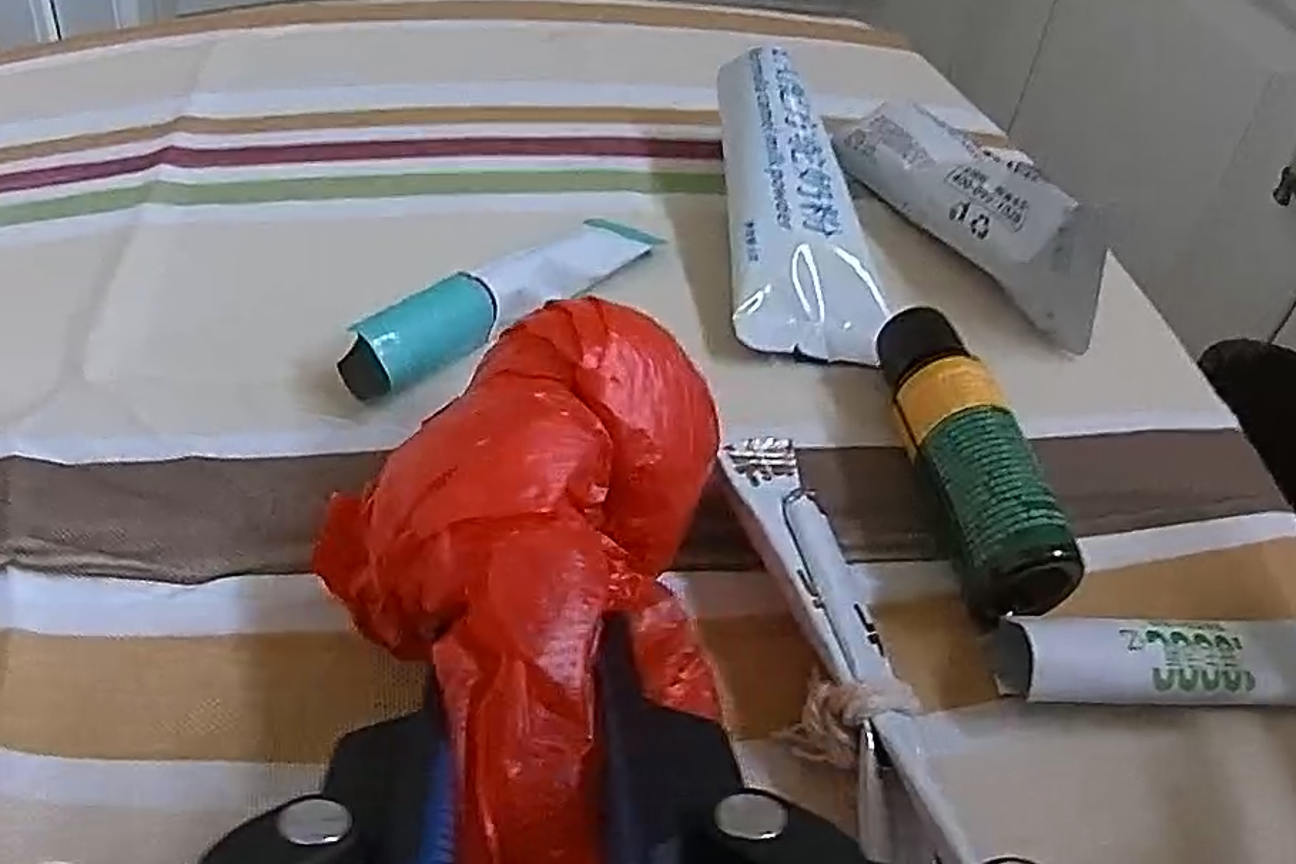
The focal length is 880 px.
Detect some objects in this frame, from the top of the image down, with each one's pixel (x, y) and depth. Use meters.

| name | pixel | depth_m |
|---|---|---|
| white plastic packet | [1045, 248] | 0.188 |
| white plastic packet | [806, 283] | 0.195 |
| teal and white tube | [428, 330] | 0.171 |
| green bottle | [1011, 545] | 0.135 |

